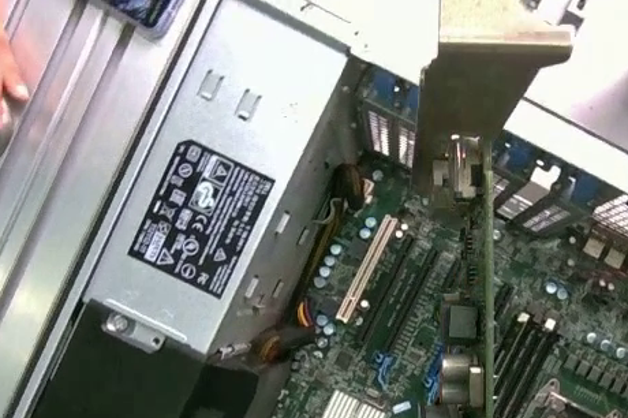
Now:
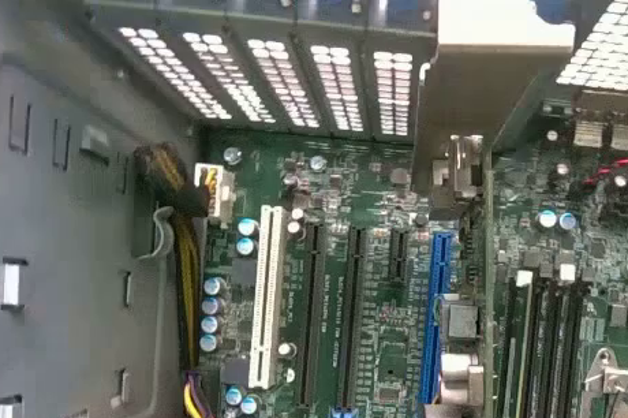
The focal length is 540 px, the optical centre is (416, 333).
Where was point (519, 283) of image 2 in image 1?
[519, 319]
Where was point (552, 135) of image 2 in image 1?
[572, 240]
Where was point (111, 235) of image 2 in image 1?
[311, 206]
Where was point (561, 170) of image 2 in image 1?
[570, 262]
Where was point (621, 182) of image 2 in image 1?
[603, 283]
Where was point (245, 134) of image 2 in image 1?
[390, 166]
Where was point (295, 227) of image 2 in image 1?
[400, 234]
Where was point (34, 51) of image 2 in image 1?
[336, 117]
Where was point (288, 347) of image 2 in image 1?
[367, 304]
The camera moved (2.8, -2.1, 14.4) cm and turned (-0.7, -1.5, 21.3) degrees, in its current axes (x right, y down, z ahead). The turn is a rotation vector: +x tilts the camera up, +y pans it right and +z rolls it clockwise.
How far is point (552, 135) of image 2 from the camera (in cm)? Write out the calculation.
Same point in image 1: (572, 240)
Lens distortion: small
With the camera's turn undone = (572, 240) rotated by (0.7, 1.5, -21.3) degrees = (541, 179)
Parallax in y = 179 − 135 = 44 px
Pixels from centre = 179 − 333 = -154 px
Depth = (focal length × move down − pixels from centre × move ahead) ÷ parallax = (540 × (-2.1) − (-154) × 14.4) ÷ 44 = (-1134 − (-2217.6)) ÷ 44 = 1083.6 ÷ 44 = 24.6 cm
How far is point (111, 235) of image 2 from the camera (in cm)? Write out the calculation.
Same point in image 1: (311, 206)
Lens distortion: small
With the camera's turn undone = (311, 206) rotated by (0.7, 1.5, -21.3) degrees = (285, 244)
Parallax in x = 285 − 111 = 174 px
Pixels from centre = 285 − 416 = -131 px
Depth = (focal length × move right − pixels from centre × move ahead) ÷ parallax = (540 × 2.8 − (-131) × 14.4) ÷ 174 = (1512 − (-1886.4)) ÷ 174 = 3398.4 ÷ 174 = 19.5 cm
